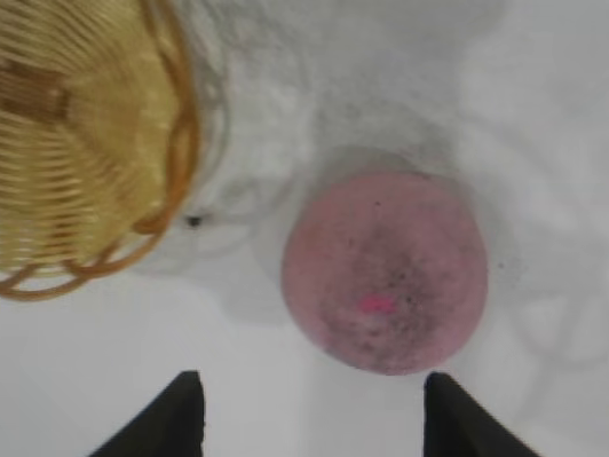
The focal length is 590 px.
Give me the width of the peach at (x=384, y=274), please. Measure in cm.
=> 6.1 centimetres.
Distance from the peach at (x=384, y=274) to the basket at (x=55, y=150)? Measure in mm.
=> 115 millimetres.
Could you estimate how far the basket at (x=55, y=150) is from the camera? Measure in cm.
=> 19.1 centimetres.
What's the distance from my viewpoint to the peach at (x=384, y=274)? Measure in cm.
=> 15.7 centimetres.
